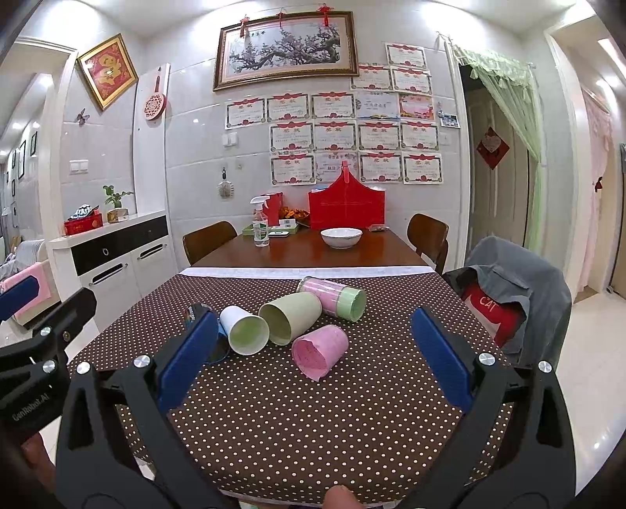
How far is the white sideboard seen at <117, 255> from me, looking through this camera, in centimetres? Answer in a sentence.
The white sideboard seen at <117, 255> appears at a camera distance of 107.2 centimetres.
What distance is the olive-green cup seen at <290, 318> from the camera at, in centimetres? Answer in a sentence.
The distance from the camera to the olive-green cup seen at <290, 318> is 37.5 centimetres.
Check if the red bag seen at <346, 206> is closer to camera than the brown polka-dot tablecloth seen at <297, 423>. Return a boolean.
false
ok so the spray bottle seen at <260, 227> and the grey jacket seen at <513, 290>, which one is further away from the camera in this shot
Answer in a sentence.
Of the spray bottle seen at <260, 227> and the grey jacket seen at <513, 290>, the camera is farther from the spray bottle.
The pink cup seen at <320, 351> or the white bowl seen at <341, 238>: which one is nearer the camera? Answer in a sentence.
Weighing the pink cup seen at <320, 351> against the white bowl seen at <341, 238> for camera distance, the nearer is the pink cup.
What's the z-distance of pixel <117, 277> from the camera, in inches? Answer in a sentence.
The estimated depth of pixel <117, 277> from the camera is 41.3 inches.
